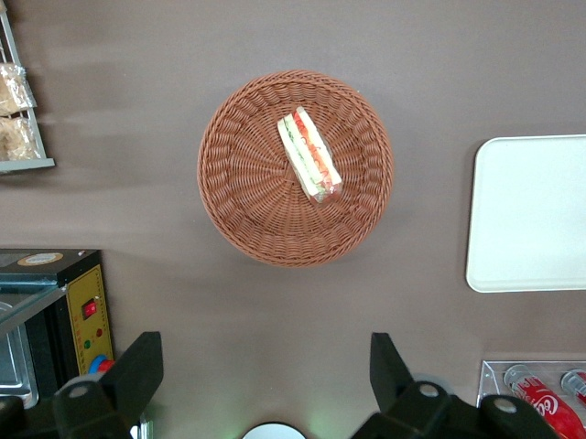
Using depth, how far is the cream rectangular tray at (531, 215) from the round reddish-brown wicker basket at (248, 192)?
[A] 475 millimetres
[B] 986 millimetres
A
Range to the round reddish-brown wicker basket?
[A] 287 millimetres
[B] 142 millimetres
[C] 584 millimetres
[D] 70 millimetres
C
the round reddish-brown wicker basket how wide
[A] 542 millimetres
[B] 292 millimetres
B
Identify the one closer to the camera: the sandwich or the cream rectangular tray.
[A] the sandwich
[B] the cream rectangular tray
A
